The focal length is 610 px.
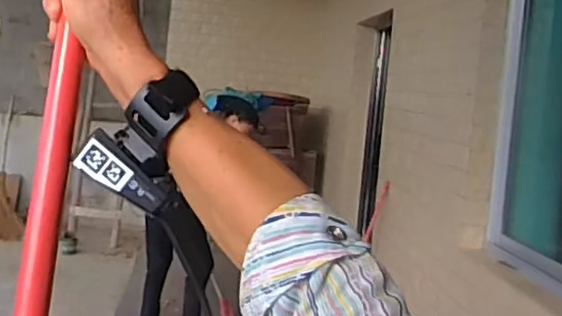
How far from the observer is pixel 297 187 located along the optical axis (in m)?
0.38

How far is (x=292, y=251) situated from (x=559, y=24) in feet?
6.56

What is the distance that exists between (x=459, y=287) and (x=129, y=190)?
1846 mm

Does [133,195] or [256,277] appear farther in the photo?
[133,195]

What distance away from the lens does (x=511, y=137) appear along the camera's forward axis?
7.102 feet

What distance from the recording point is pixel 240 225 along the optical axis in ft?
1.22

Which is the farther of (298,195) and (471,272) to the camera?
(471,272)

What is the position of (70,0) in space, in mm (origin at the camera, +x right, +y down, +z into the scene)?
(-143, -107, 397)

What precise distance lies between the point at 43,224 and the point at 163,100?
0.11 m

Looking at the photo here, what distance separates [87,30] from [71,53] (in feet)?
0.08

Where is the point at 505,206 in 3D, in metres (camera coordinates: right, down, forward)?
(0.796, 0.165, 2.225)

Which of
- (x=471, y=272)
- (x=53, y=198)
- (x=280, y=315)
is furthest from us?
(x=471, y=272)

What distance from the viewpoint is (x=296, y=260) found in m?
0.35

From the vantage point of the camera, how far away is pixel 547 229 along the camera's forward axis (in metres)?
2.17

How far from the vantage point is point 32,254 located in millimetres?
389

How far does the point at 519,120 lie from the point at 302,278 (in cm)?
198.3

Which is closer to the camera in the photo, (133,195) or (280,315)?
(280,315)

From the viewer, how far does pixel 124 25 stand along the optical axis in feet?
1.30

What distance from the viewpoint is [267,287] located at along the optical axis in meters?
0.36

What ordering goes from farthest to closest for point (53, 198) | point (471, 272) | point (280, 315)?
point (471, 272), point (53, 198), point (280, 315)

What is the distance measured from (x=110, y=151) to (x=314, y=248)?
0.15m

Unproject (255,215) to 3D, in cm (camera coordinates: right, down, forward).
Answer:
(-1.6, 3.3, 36.7)

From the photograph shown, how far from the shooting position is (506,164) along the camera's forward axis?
2.17 m
